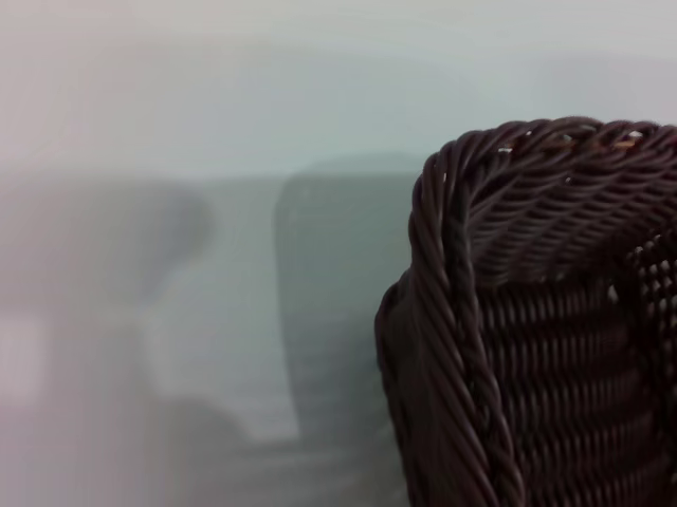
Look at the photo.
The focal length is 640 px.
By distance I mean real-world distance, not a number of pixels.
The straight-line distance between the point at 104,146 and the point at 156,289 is 0.066m.
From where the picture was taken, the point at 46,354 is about 0.240m away.
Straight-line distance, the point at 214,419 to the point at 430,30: 0.239m.
